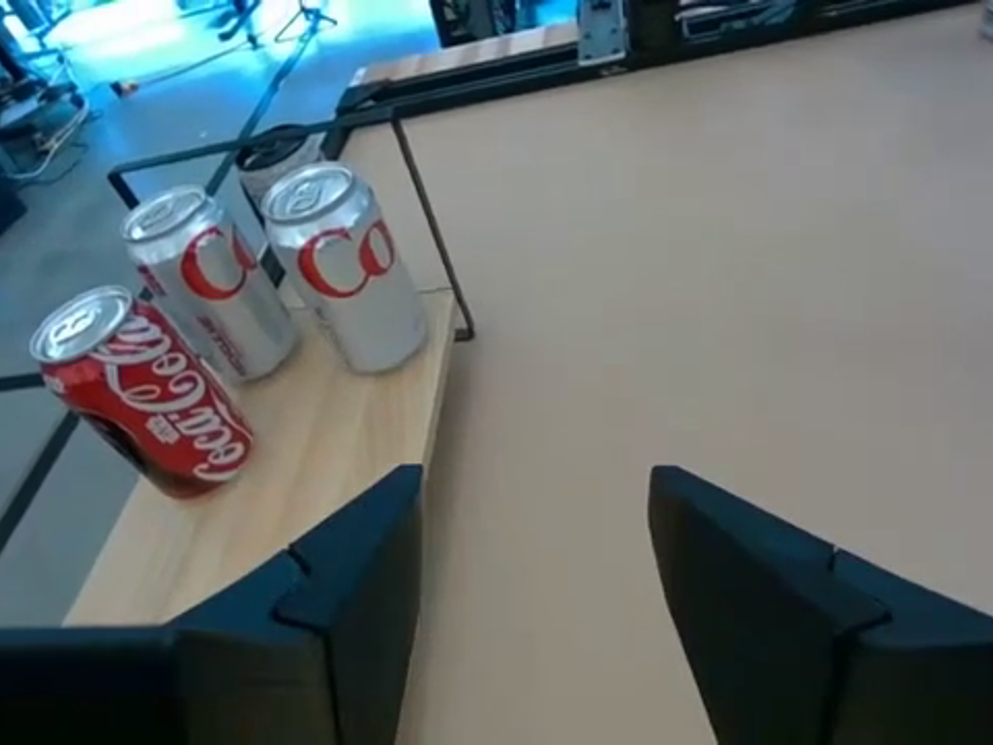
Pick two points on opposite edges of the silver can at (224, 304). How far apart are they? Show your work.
Actual size ≈ 12.8 cm
Edges: (154, 200), (269, 372)
Size in pixels = √((269 - 154)² + (372 - 200)²) = 207 px
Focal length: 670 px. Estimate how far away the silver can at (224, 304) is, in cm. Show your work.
Distance from the camera = focal length · actual size / size in pixels = 670 · 12.8 / 207 = 41.4 cm
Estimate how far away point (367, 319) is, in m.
0.40
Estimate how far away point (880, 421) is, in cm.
38.0
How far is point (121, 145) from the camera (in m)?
3.41
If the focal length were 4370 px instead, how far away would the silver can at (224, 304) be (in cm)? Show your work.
Distance from the camera = focal length · actual size / size in pixels = 4370 · 12.8 / 207 = 270.2 cm
